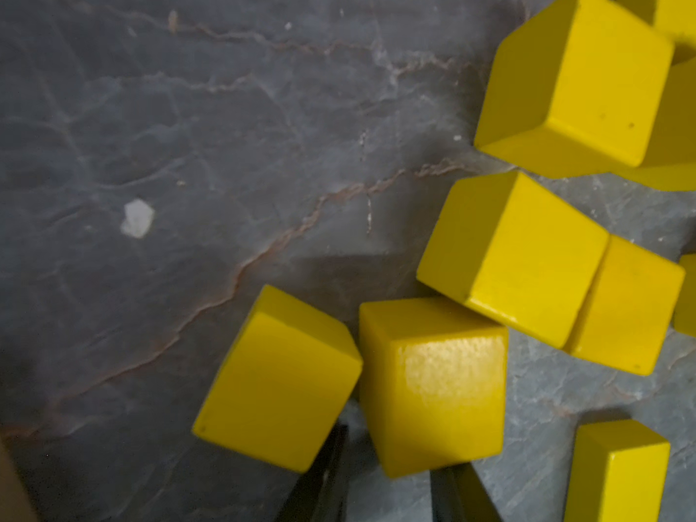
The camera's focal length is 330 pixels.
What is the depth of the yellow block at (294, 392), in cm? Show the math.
True size ≈ 2.5 cm
Edge pixels: (226, 357), (338, 415)
Size in pixels = √((338 - 226)² + (415 - 357)²) = 126 px
Depth = focal length · true size / size in pixels = 330 · 2.5 / 126 = 6.5 cm
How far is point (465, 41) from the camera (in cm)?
9.3
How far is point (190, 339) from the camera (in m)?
0.081
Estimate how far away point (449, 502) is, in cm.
7.1
